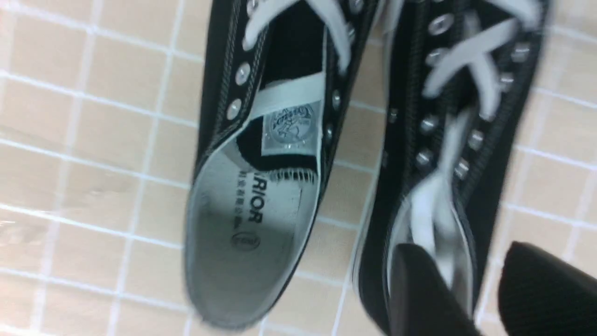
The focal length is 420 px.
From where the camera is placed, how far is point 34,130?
0.27 meters

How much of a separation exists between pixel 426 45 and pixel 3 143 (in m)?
0.26

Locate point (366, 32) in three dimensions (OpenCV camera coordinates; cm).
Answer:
(3.4, -7.4, 22.1)

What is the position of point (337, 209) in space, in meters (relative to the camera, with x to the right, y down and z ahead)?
(0.024, 0.024, 0.277)

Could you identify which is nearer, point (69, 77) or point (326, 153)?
point (326, 153)

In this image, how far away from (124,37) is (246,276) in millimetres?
165

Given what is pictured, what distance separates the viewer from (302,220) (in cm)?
23.4

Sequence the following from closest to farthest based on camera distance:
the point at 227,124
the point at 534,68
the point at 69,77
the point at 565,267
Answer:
the point at 565,267, the point at 227,124, the point at 534,68, the point at 69,77

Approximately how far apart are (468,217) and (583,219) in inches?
4.82

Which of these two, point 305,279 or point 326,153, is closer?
point 326,153

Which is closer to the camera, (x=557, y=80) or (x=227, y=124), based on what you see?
(x=227, y=124)

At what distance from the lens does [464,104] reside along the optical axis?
0.678ft

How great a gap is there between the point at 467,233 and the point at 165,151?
18.5cm

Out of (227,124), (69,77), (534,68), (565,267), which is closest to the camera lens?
(565,267)

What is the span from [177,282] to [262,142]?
0.13 m

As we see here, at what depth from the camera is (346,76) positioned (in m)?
0.20

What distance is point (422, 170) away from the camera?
0.686 feet

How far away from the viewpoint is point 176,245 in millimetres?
275

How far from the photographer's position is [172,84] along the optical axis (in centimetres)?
26.6

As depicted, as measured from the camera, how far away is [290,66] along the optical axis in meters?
0.19

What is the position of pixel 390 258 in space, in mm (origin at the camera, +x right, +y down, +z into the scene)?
(46, 44, 218)

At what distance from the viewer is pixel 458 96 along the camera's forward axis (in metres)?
0.20

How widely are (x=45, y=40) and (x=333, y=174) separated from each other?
19.7 cm
